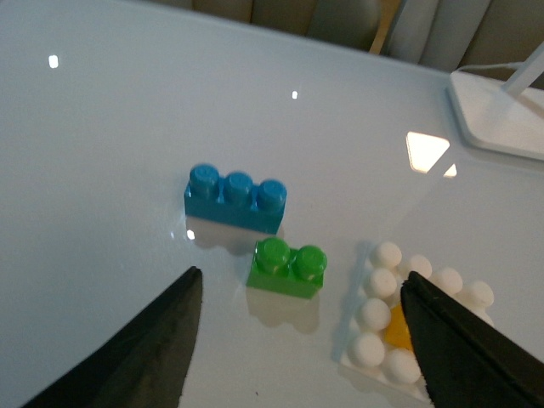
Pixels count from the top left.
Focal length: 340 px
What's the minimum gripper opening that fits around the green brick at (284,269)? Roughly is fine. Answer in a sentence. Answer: A grasp on the green brick at (284,269) requires a jaw opening of about 0.06 m.
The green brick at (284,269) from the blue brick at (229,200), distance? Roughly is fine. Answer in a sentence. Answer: The estimated distance from the blue brick at (229,200) to the green brick at (284,269) is 0.08 m.
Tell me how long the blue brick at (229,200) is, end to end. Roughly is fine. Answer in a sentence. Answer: The maximum extent of the blue brick at (229,200) is roughly 0.09 m.
